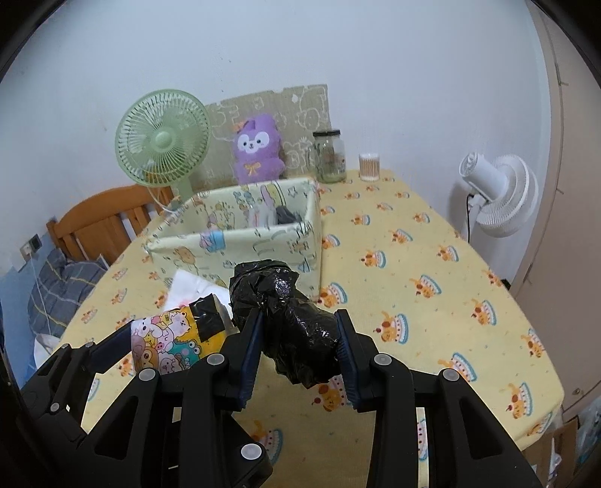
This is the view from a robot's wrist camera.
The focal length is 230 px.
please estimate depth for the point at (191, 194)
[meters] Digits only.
0.542
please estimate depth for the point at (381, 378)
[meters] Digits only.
0.068
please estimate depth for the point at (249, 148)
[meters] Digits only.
0.551
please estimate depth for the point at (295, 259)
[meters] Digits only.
0.220
